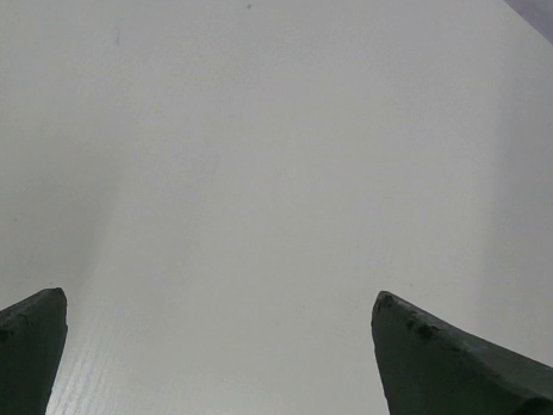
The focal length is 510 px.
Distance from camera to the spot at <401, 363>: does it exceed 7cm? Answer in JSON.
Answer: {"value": true}
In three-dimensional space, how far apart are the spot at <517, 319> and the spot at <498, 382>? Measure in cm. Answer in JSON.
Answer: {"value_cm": 47.7}
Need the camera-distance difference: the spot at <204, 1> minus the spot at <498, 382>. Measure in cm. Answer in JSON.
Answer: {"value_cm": 28.9}
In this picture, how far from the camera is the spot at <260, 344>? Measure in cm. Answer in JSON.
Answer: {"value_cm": 34.6}
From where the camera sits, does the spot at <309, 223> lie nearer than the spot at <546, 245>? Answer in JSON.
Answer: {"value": true}
